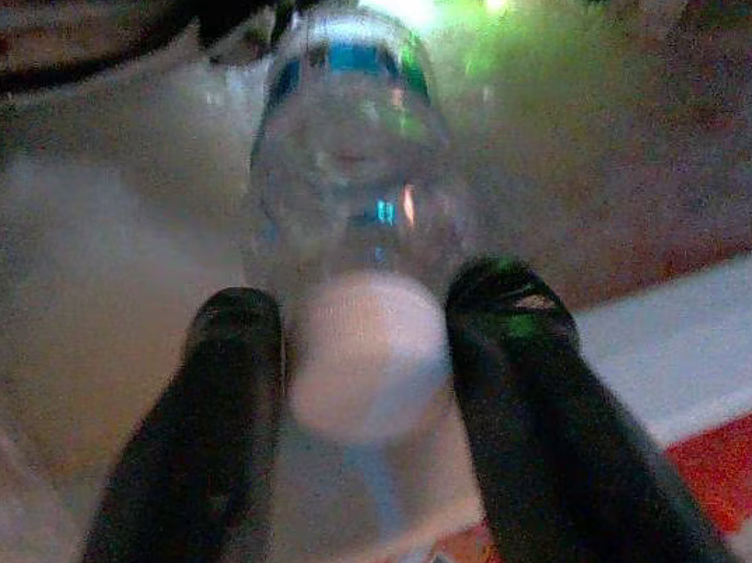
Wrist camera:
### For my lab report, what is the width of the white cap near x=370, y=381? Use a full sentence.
The width of the white cap near x=370, y=381 is 2.4cm.

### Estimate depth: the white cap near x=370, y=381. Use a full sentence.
The image puts the white cap near x=370, y=381 at a depth of 9.0cm.

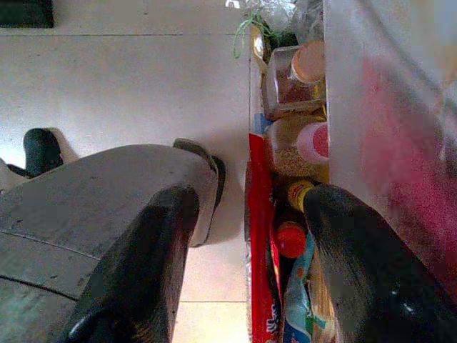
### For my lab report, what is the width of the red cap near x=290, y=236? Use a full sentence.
The width of the red cap near x=290, y=236 is 3.3cm.

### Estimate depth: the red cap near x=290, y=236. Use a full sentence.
The image puts the red cap near x=290, y=236 at a depth of 32.6cm.

